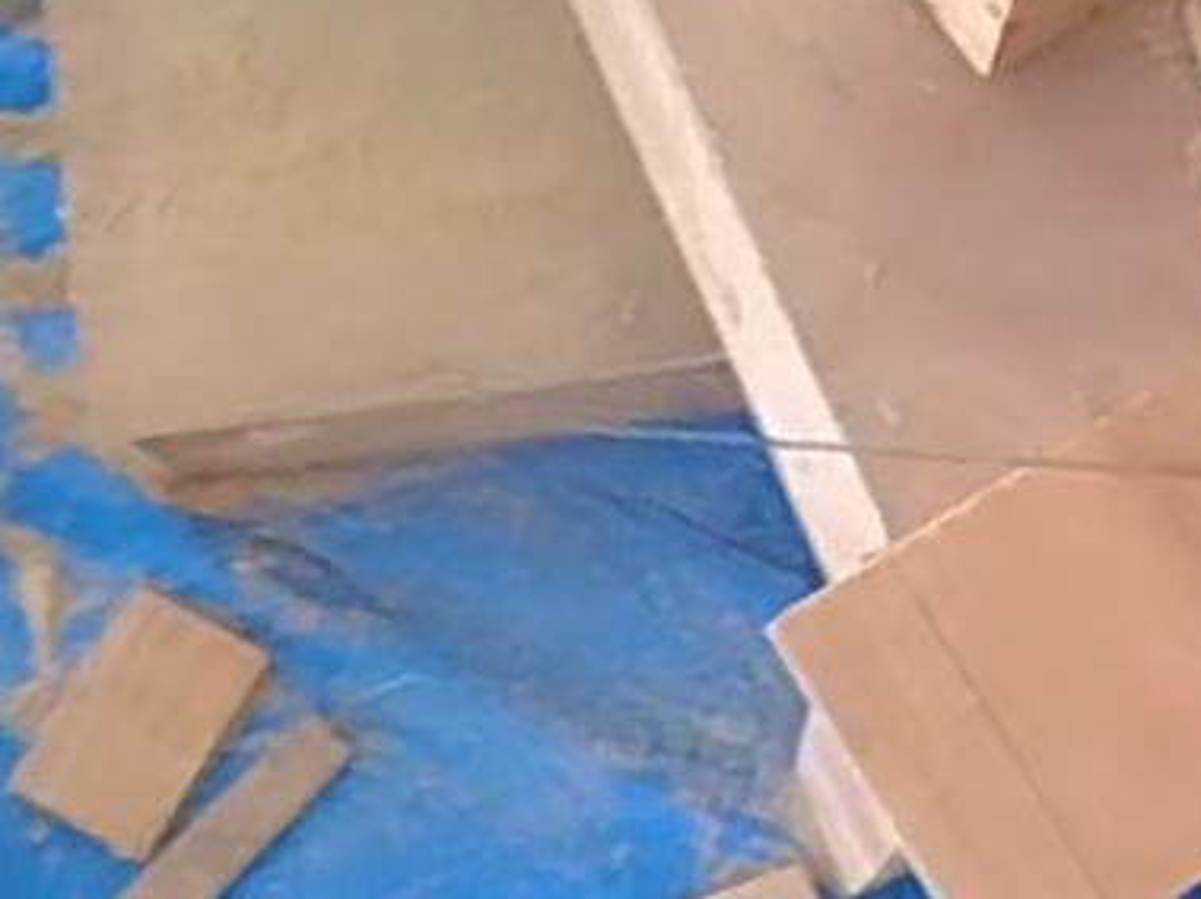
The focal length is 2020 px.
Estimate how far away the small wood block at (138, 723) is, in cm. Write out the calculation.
Edges: (207, 613), (64, 827)
Real span ≈ 18.6 cm
Apparent span = √((207 − 64)² + (827 − 613)²) = 257 px
Distance = focal length × real span / apparent span = 2020 × 18.6 / 257 = 146.2 cm
